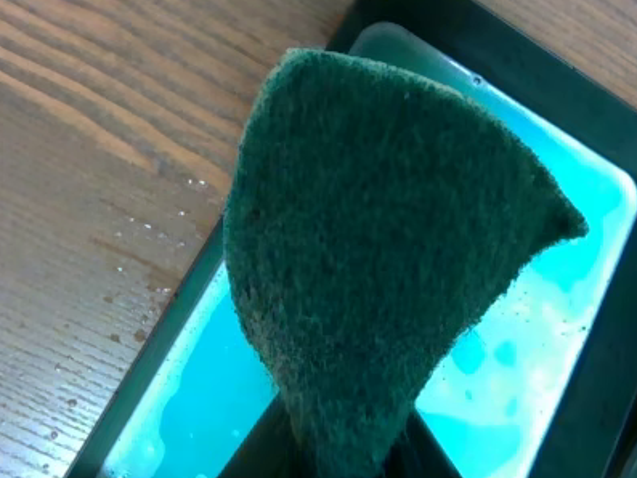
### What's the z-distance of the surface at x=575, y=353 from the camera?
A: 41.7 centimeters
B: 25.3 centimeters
B

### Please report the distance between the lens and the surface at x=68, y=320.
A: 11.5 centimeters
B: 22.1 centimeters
B

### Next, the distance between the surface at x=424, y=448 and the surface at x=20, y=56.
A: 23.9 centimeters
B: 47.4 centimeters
A

